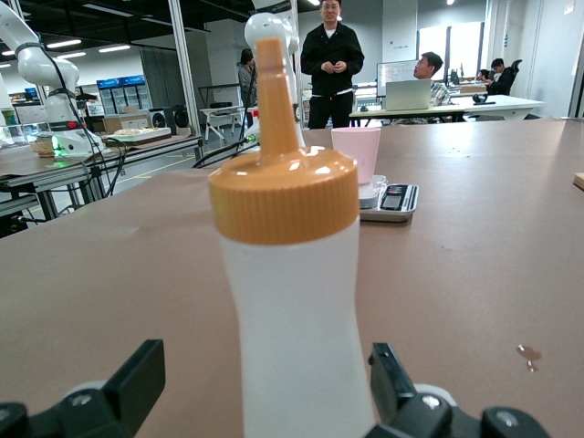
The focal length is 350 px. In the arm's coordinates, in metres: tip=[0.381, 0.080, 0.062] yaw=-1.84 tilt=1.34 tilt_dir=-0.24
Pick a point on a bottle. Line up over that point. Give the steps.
Bottle: at (294, 311)
Where the gripper would land: below the image
Error right in the image ~ 0.015 m
Error up in the image ~ -0.032 m, after correcting for the viewing angle (in raw pixels, the point is above the landing spot)
Image right, in the arm's axes = (cos(yaw), sin(yaw)) = (cos(-1.84), sin(-1.84)) = (-0.266, -0.964)
Image up, in the arm's axes = (-sin(yaw), cos(yaw)) = (0.964, -0.266)
Move = error right * image right + error up * image up = 0.015 * (-0.266, -0.964) + (-0.032) * (0.964, -0.266) = (-0.035, -0.006) m
Goal = tip + move = (0.381, 0.080) + (-0.035, -0.006) = (0.346, 0.074) m
Length of the move = sqrt((-0.035)**2 + (-0.006)**2) = 0.036 m
Lined up to begin with (within 0.02 m)? 0.036 >= 0.02, so no
